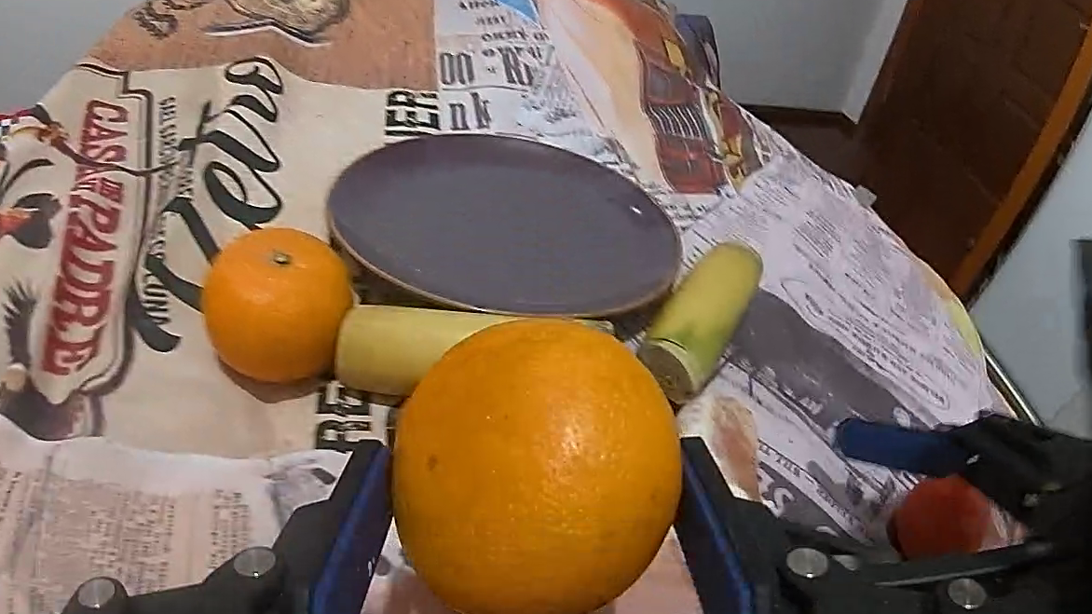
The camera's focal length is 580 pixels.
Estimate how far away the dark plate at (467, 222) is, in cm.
31.4
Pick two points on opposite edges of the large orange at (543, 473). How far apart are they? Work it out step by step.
Real span ≈ 5.3 cm
Edge pixels: (392, 473), (679, 473)
Span in pixels = 679 - 392 = 287 px
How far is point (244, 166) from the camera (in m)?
0.321
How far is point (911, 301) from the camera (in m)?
0.348
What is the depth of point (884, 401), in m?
0.272
